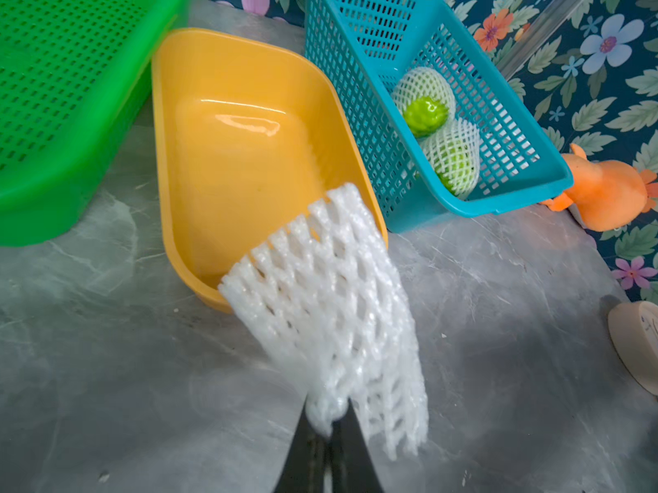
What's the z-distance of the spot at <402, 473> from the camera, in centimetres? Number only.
21.8
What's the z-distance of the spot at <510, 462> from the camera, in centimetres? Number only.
25.9
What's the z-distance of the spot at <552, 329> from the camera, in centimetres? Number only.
36.9
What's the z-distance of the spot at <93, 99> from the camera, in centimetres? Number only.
15.1
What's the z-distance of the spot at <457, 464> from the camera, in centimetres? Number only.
23.8
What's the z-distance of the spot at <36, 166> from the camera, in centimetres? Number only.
12.9
